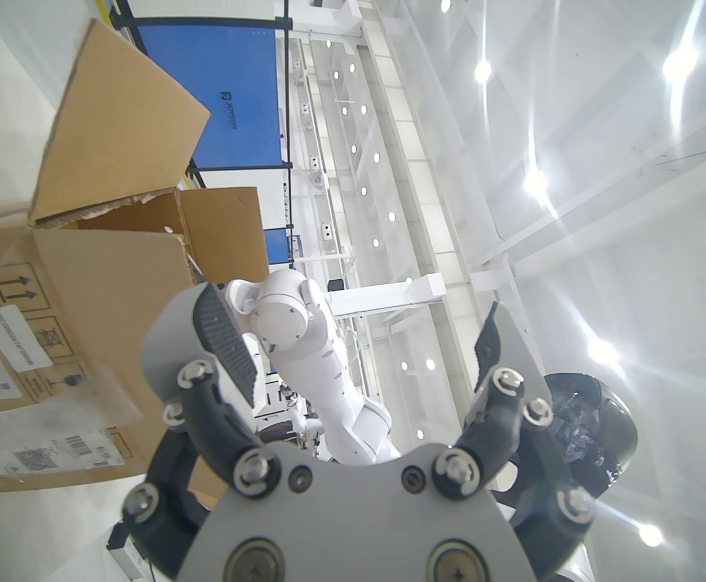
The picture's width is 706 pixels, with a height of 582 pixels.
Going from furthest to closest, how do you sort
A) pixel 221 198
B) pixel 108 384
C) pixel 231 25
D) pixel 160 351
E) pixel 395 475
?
1. pixel 231 25
2. pixel 221 198
3. pixel 108 384
4. pixel 160 351
5. pixel 395 475

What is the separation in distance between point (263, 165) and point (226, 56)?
1.135 meters

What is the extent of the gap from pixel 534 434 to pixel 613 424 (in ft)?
1.809

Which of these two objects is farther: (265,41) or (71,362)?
(265,41)

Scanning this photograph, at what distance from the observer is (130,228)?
0.426 metres

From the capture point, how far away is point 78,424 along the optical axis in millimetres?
208

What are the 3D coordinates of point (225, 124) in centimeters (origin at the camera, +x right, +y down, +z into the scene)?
(-119.6, -156.0, 246.8)

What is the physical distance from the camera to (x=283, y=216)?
398.6 centimetres

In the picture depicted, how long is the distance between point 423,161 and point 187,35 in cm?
469.7

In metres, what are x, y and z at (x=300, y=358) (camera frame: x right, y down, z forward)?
(-0.076, 0.100, 0.396)

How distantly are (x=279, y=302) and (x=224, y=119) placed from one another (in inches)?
111.05

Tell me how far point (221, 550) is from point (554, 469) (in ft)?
0.266

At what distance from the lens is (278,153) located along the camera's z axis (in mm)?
2857

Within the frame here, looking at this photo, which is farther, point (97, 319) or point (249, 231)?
point (249, 231)

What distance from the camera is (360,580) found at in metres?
0.046

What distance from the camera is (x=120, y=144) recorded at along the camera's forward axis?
21.2cm

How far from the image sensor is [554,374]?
21.32 inches

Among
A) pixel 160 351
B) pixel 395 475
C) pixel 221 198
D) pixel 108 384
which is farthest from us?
pixel 221 198

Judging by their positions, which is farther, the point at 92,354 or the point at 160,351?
the point at 92,354

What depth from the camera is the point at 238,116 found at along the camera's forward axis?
240.9 centimetres

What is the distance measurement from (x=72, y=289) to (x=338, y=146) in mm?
8401

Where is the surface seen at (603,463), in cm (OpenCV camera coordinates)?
(41.2, 28.6, 39.8)

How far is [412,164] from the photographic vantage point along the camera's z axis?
5478mm
